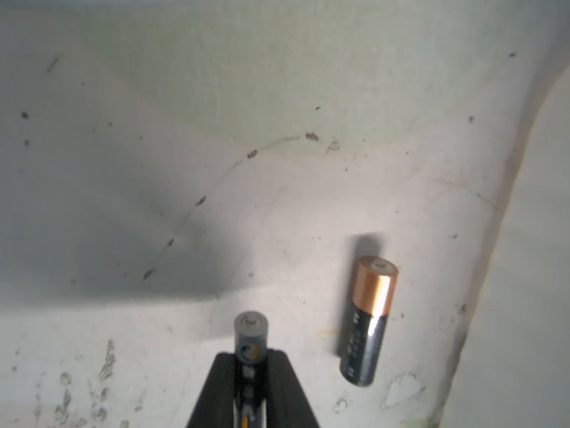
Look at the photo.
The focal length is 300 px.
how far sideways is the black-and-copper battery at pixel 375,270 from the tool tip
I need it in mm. 46mm to the right
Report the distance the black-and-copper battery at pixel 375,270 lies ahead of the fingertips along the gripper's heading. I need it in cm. 2.3cm
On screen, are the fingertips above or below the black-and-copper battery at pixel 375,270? below
